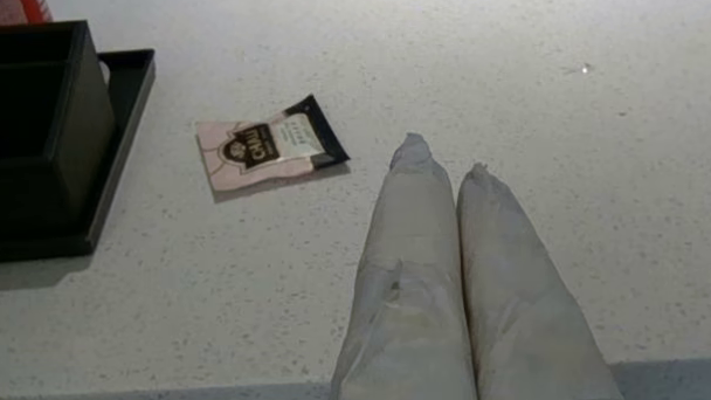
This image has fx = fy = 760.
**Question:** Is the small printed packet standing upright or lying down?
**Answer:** Lying down

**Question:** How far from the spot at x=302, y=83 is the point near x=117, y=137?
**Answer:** The straight-line distance between the point near x=117, y=137 and the spot at x=302, y=83 is 0.151 m.

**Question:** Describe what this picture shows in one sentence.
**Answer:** Two gripper fingers wrapped in whitish material reach over a pale speckled countertop, where a small pink and black packet lies near a black box on a black tray.

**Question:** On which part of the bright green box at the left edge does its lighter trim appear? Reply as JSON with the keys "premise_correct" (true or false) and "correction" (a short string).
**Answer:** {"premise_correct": false, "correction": "The box at the left edge is black, not bright green."}

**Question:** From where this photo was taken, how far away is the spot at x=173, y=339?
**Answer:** The depth of the spot at x=173, y=339 is 0.388 m.

